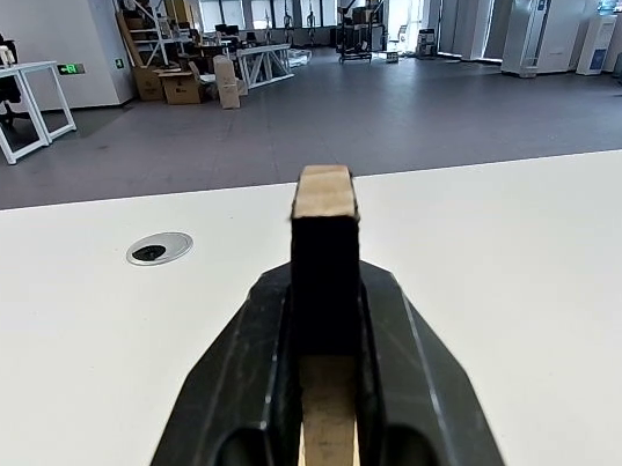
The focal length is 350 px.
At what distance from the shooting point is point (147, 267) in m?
0.315

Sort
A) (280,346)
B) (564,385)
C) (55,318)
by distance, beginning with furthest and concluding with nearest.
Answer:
(55,318)
(564,385)
(280,346)

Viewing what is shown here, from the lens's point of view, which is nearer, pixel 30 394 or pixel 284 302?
pixel 284 302

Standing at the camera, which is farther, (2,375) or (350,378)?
(2,375)

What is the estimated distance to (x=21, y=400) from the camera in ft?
0.687

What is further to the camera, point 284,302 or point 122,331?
point 122,331

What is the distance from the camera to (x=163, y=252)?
13.09 inches

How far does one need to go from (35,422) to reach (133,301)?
0.098m

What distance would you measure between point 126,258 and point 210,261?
0.080m

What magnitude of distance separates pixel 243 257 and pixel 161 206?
156 millimetres

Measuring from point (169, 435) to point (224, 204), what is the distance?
1.205 ft

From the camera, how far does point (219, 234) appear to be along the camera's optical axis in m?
0.355

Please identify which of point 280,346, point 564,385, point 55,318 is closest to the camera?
point 280,346

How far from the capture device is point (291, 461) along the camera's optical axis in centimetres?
6.4

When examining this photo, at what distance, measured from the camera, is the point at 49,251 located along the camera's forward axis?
1.155ft

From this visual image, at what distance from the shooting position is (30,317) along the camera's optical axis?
27.2 centimetres

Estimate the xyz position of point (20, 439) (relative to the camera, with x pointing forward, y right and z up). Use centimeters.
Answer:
(18.9, -15.5, -11.1)

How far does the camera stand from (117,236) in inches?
14.41

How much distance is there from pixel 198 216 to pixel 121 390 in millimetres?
211

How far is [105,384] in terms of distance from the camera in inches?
8.46

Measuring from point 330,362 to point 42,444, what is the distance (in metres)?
0.204

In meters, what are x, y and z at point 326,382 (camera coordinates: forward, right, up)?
(0.071, 0.003, -0.031)

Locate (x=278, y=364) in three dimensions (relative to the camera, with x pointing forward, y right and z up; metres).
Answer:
(0.061, -0.006, -0.023)
